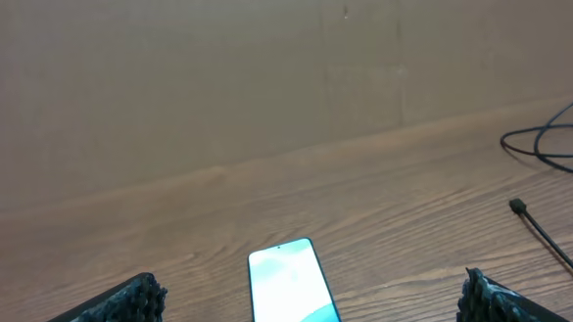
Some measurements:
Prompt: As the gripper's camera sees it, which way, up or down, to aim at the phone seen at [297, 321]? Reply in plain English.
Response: Pointing the TCP at the phone means moving it in the image down.

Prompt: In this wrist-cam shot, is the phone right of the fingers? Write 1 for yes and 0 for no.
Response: 0

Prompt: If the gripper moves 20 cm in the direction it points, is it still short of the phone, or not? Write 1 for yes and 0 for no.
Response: 0

